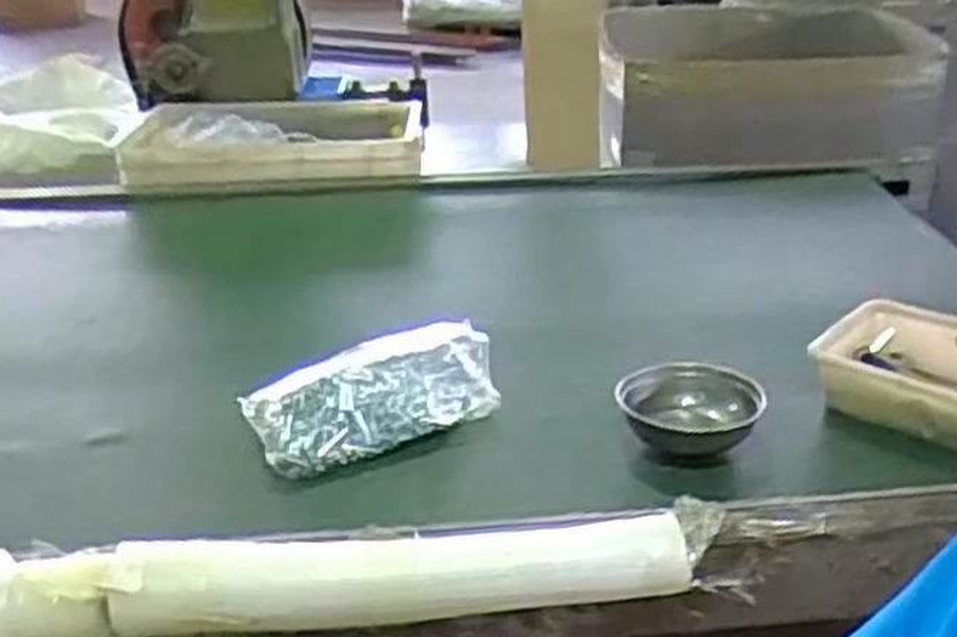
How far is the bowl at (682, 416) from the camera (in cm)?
115.5
